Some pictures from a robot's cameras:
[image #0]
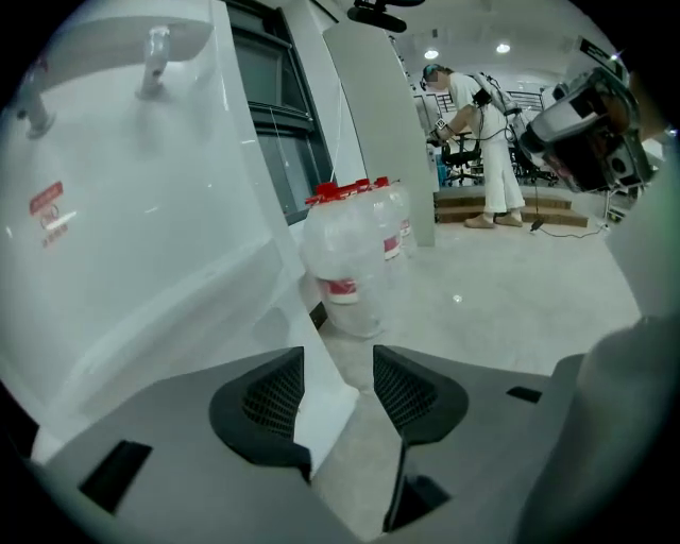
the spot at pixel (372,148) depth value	967 mm
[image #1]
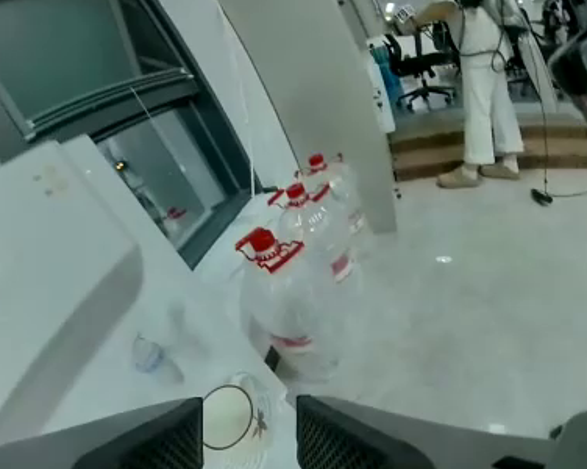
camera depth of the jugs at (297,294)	604 mm
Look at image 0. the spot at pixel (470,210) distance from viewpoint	1410 mm
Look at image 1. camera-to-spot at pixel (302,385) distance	738 mm
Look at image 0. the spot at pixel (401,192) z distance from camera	912 mm
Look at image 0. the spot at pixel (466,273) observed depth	710 mm
